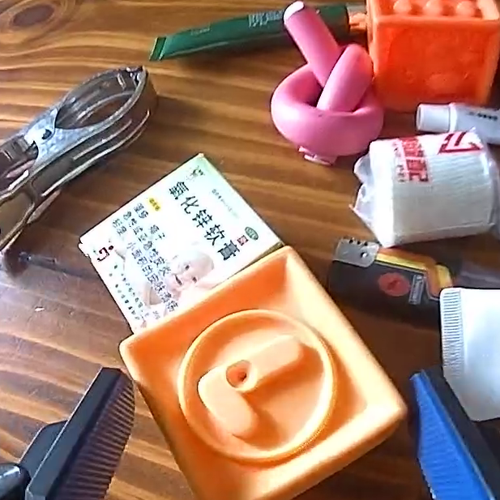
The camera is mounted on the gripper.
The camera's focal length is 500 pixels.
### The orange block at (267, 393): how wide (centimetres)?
It's about 5.4 cm across.

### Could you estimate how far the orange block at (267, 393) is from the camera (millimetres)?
Depth: 116 mm.

